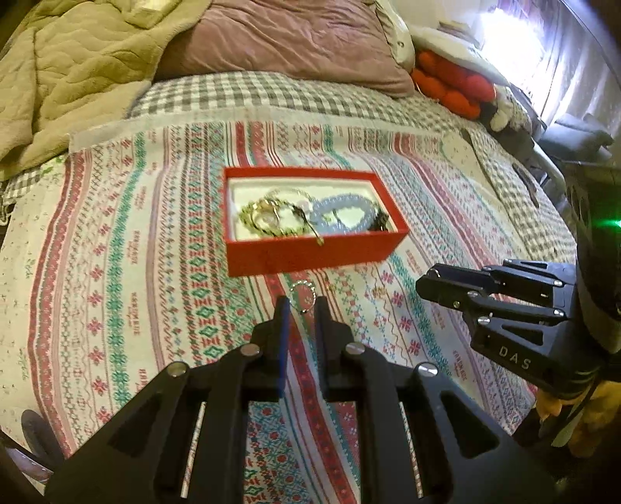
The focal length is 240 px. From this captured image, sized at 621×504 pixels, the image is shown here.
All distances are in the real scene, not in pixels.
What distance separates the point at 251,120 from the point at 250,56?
0.291 meters

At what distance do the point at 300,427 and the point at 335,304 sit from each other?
118mm

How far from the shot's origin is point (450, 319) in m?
0.235

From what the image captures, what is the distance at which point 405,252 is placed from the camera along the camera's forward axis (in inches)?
11.10

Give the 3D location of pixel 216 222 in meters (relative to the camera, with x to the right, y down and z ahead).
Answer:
(-0.092, -0.025, 0.249)

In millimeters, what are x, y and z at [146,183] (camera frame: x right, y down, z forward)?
(-198, -80, 253)

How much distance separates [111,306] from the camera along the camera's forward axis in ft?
0.547

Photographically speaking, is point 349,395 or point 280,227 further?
point 280,227

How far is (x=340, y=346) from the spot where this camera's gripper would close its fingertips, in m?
0.052

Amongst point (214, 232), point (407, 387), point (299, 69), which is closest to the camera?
point (407, 387)

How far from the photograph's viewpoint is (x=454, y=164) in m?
0.461

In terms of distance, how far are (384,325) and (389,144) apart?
36.5 centimetres

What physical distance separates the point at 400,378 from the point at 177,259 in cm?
21.1

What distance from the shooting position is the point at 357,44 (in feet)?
1.742

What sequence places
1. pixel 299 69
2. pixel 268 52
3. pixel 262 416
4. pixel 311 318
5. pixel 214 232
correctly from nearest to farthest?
pixel 262 416
pixel 311 318
pixel 214 232
pixel 268 52
pixel 299 69

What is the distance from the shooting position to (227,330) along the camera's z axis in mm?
185

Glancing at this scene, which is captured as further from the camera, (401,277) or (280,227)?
(401,277)

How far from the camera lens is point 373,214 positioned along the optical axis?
24.6 cm

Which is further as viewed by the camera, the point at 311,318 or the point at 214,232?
the point at 214,232

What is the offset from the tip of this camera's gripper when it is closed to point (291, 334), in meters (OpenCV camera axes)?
(-0.008, 0.043, 0.067)

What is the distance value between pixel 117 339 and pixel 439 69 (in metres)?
1.169

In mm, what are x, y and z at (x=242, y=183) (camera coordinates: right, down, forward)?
(-59, -63, 233)

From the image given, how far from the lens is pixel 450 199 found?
0.376 m

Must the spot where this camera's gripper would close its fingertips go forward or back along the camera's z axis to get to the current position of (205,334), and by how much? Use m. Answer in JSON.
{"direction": "forward", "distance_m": 0.048}

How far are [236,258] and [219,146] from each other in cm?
22.1

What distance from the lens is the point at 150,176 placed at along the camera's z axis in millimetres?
264

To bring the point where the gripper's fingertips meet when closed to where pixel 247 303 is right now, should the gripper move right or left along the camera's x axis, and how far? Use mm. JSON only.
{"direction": "left", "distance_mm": 47}
